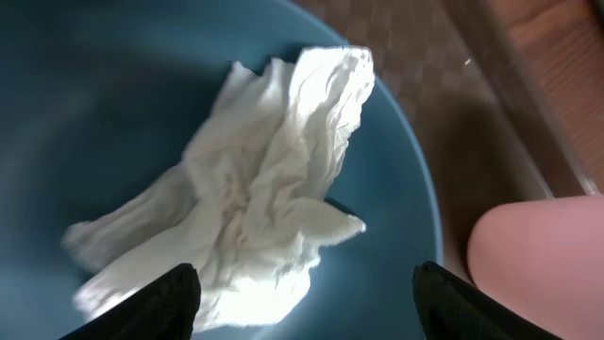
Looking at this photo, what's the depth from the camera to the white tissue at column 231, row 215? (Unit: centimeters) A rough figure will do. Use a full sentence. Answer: The range from the camera to the white tissue at column 231, row 215 is 12 cm.
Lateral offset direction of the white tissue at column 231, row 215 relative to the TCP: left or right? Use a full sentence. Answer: With respect to the fingers, the white tissue at column 231, row 215 is located on the left.
